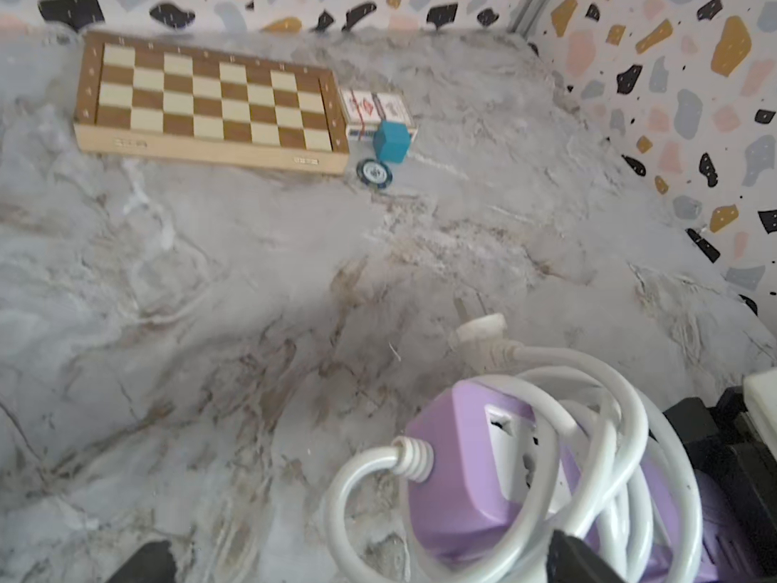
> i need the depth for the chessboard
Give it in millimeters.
430 millimetres.
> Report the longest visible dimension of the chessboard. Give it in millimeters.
236 millimetres.
